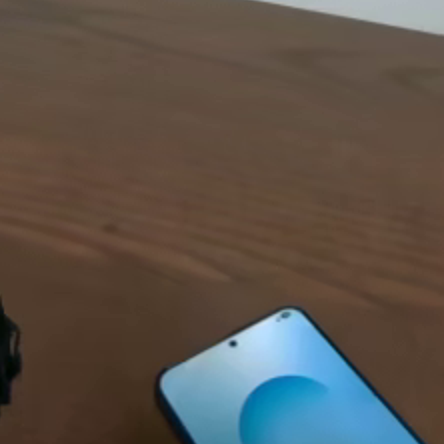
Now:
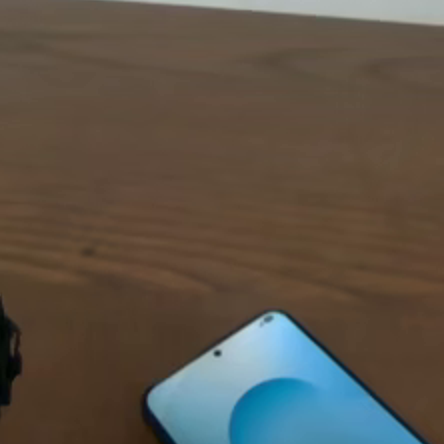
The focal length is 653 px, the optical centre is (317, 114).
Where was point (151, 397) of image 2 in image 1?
[164, 379]
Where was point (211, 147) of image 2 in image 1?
[237, 137]
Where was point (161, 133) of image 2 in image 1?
[188, 118]
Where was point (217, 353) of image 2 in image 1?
[232, 343]
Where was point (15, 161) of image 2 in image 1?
[43, 130]
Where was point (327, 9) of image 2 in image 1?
[360, 12]
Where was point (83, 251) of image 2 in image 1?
[105, 227]
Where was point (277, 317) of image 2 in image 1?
[293, 314]
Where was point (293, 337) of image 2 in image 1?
[308, 335]
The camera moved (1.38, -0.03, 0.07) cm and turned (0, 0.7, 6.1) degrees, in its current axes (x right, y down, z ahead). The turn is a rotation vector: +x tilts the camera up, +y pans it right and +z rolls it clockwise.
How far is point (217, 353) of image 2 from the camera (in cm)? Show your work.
Same point in image 1: (232, 343)
Lens distortion: small
Without the rotation = (232, 343) rotated by (0, -0.7, -6.1) degrees = (249, 352)
Disparity in x = 249 - 217 = 32 px
Pixels from centre = 249 - 317 = -68 px
Depth = (focal length * move right - pixels from centre * move ahead) / disparity = (653 * 1.38 - (-68) * 0.07) / 32 = (901.14 - (-4.76)) / 32 = 905.9 / 32 = 28.3 cm
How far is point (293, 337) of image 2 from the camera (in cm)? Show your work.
Same point in image 1: (308, 335)
Lens distortion: small
Without the rotation = (308, 335) rotated by (0, -0.7, -6.1) degrees = (324, 335)
Disparity in x = 324 - 293 = 31 px
Pixels from centre = 324 - 317 = 7 px
Depth = (focal length * move right - pixels from centre * move ahead) / disparity = (653 * 1.38 - 7 * 0.07) / 31 = (901.14 - 0.49) / 31 = 900.65 / 31 = 29.1 cm
